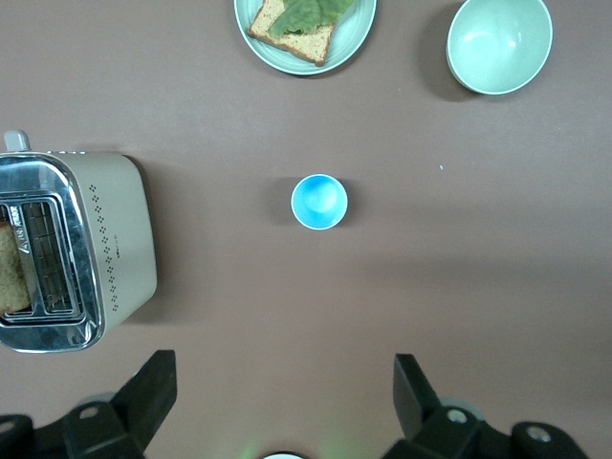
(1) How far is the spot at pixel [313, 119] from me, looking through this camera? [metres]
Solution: 0.56 metres
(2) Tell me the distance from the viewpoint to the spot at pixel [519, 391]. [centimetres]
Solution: 65 centimetres
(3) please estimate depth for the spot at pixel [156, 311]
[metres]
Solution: 0.64 metres
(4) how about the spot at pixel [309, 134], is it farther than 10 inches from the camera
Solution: Yes
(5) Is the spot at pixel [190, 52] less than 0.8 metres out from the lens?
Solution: Yes
